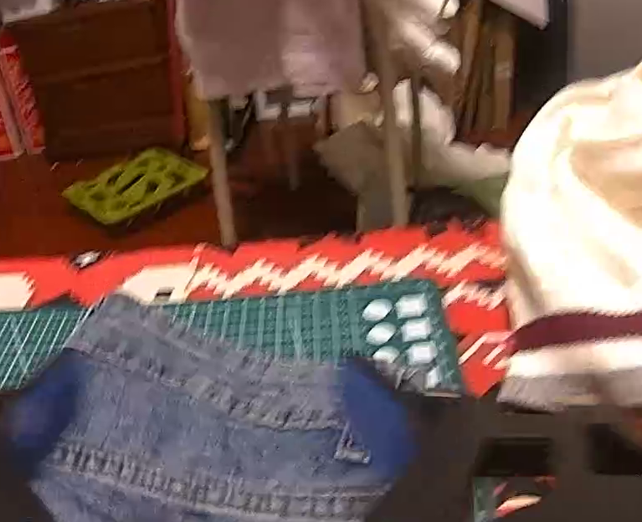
1. Which of the spot at pixel (435, 318) and the spot at pixel (527, 364) is at the greater distance from the camera?
The spot at pixel (435, 318), by depth.
2. Is the spot at pixel (192, 472) nearer the camera than the spot at pixel (179, 136) is? Return a boolean.
True
3. Would you say the spot at pixel (621, 380) or the spot at pixel (57, 207) is farther from the camera?
The farther one is the spot at pixel (57, 207).
4. camera to the spot at pixel (519, 11) distance pls
Around 148.5 centimeters.
5. I need the actual distance from the spot at pixel (519, 11) to the spot at pixel (527, 364), not the on-screen one.
Looks like 146.5 centimeters.
